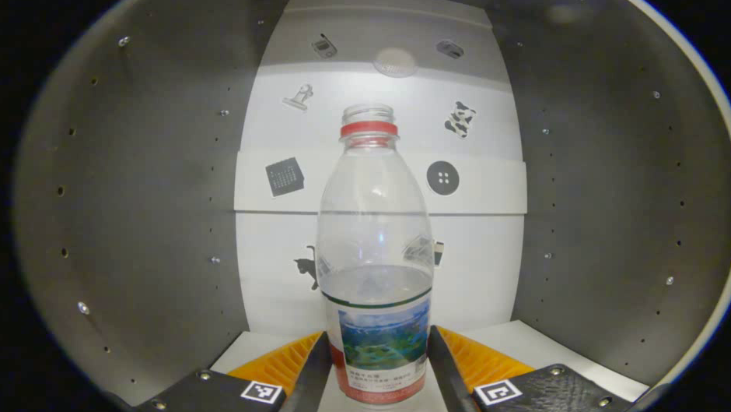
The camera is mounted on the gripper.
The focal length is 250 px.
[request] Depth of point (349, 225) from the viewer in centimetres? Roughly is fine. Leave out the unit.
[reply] 11
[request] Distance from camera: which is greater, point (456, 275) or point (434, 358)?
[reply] point (456, 275)
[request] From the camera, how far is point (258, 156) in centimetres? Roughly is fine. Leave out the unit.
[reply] 27
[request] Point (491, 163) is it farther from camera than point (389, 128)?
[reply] Yep
